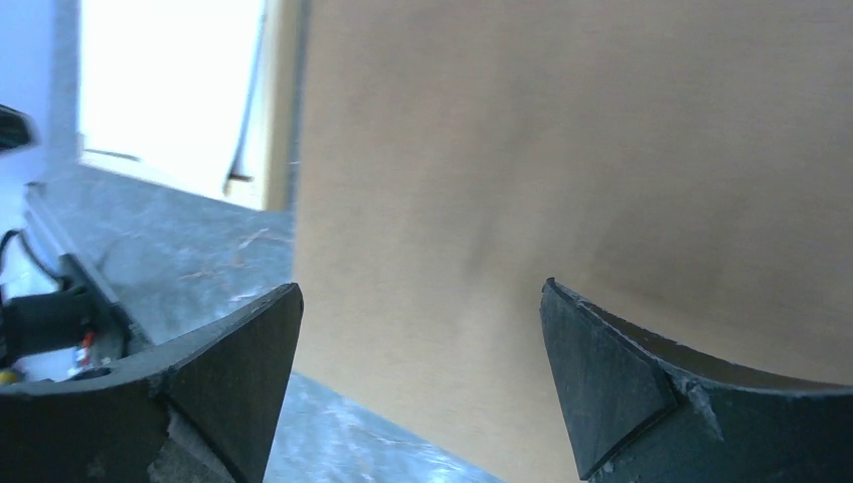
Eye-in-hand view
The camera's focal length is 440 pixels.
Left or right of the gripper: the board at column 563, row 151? From what I can see, right.
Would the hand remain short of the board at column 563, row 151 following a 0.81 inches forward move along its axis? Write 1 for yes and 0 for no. 1
